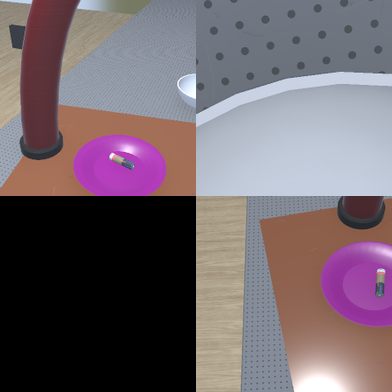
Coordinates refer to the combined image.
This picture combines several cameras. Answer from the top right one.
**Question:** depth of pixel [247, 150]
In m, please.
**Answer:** 0.182 m

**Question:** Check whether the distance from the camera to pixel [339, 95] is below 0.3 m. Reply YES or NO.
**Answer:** YES

